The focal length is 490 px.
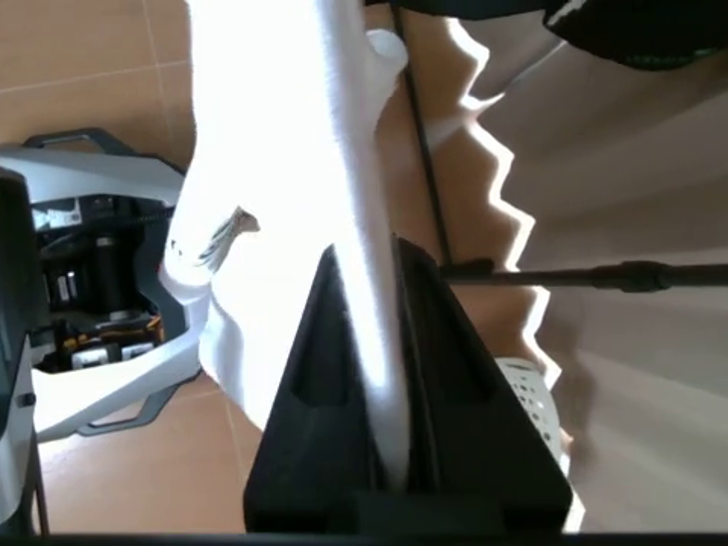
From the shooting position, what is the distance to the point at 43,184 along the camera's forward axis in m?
0.93

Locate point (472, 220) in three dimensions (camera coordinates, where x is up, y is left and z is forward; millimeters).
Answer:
(136, -281, 1295)

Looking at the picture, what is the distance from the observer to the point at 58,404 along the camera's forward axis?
89.1 cm

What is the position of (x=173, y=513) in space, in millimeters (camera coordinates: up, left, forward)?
(-602, 476, 1197)

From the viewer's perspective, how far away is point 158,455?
3.906ft

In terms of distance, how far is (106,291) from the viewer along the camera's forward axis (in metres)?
0.97

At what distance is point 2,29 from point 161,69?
394mm

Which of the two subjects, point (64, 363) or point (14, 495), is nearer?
point (14, 495)

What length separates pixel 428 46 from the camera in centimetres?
126.7

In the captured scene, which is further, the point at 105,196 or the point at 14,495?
the point at 105,196

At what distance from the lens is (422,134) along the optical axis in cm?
127.3

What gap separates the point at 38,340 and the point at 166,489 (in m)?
0.94

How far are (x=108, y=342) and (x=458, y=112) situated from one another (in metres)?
1.00

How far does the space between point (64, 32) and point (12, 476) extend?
49.27 inches

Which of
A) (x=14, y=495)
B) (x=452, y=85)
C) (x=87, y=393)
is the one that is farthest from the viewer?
(x=452, y=85)

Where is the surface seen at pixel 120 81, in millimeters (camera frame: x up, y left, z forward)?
(487, 618, 1209)

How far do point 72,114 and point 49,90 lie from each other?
8.1cm

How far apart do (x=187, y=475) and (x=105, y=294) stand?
20.59 inches

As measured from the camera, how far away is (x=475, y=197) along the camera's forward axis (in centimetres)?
129.4

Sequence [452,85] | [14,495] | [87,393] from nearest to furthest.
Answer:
1. [14,495]
2. [87,393]
3. [452,85]

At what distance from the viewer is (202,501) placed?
1.21m

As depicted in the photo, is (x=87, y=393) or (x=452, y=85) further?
(x=452, y=85)

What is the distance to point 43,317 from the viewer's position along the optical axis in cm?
43.1
